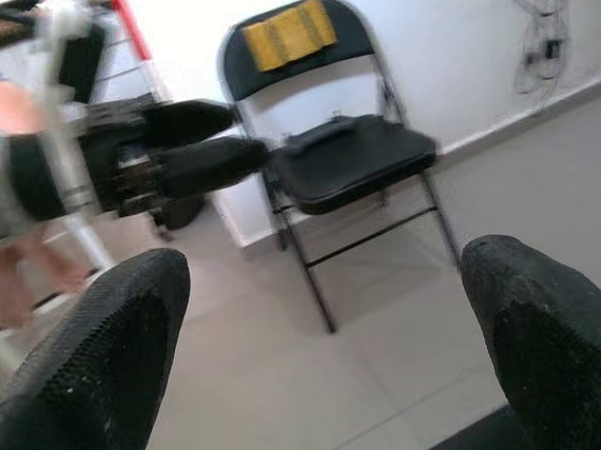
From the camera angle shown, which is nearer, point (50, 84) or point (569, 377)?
point (569, 377)

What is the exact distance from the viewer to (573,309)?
68 millimetres

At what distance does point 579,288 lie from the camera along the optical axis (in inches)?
2.84

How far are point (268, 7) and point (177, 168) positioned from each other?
3.511ft

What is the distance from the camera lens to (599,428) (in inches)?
2.48

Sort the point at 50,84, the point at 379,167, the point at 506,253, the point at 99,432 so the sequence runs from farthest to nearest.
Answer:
the point at 379,167
the point at 50,84
the point at 506,253
the point at 99,432

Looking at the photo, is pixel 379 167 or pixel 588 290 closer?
pixel 588 290

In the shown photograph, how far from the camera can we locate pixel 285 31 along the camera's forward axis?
42.69 inches

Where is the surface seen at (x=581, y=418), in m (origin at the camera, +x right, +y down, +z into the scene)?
(0.041, 0.028, 0.065)

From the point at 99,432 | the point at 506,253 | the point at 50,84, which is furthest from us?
the point at 50,84

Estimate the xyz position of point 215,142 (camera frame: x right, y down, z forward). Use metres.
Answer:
(-0.044, -0.043, 0.220)

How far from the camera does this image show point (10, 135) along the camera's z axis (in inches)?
7.65

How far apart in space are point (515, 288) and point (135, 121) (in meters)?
0.197

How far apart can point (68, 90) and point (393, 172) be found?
0.843m

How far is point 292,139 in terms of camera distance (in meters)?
1.166

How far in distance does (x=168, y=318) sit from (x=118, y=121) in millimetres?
163

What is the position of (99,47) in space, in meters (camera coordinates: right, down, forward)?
(-0.102, -0.090, 0.212)

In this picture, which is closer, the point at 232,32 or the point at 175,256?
the point at 175,256

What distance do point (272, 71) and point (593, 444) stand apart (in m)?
1.132

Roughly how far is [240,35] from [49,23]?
975 millimetres

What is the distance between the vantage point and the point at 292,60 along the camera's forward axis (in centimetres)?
110.2

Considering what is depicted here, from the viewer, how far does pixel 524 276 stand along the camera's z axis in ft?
0.257

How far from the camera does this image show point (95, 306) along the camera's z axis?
7.1cm
